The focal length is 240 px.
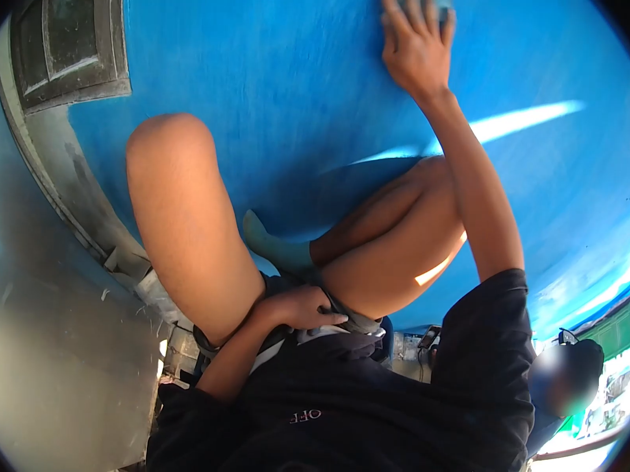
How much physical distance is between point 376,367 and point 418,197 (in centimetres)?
31.2

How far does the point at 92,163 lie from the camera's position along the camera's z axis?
50.9 centimetres

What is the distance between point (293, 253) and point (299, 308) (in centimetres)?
20.1

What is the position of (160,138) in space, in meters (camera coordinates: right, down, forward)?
(-0.132, -0.085, 0.165)

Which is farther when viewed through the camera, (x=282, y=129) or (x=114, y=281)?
(x=114, y=281)

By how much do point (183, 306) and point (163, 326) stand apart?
2.483 feet

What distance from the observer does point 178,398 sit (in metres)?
0.279

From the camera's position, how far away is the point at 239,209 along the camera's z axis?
0.553 meters

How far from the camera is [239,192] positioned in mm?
519

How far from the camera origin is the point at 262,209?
55.0 cm

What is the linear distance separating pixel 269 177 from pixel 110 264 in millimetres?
1083

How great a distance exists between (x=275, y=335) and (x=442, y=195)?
345mm

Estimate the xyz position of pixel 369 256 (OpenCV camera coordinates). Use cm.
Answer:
(9.1, 3.3, 39.5)

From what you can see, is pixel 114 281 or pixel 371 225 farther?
pixel 114 281

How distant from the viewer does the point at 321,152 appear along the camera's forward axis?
1.341 ft

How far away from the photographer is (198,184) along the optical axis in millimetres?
201

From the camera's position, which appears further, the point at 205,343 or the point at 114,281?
the point at 114,281

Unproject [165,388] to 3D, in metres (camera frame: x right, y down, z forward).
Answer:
(-0.263, 0.273, 0.304)

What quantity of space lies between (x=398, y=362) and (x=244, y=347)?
90.2cm

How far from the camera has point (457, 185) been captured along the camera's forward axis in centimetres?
26.7

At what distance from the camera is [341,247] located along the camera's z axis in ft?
1.485
